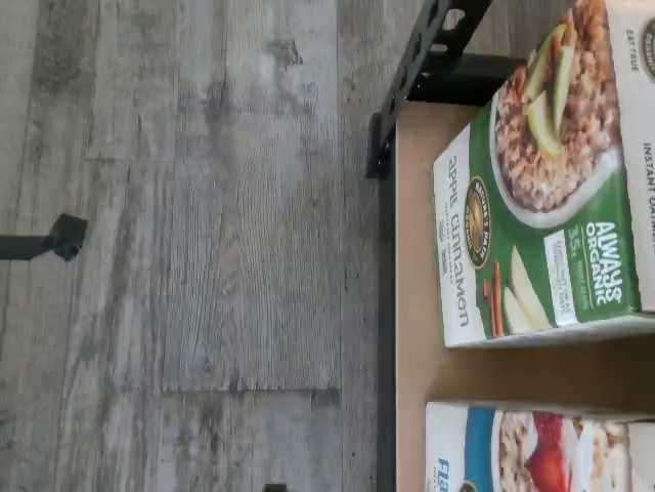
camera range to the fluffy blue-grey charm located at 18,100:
fluffy blue-grey charm not found
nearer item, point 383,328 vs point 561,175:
point 561,175
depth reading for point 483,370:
15.7in
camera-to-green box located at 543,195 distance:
10.2in
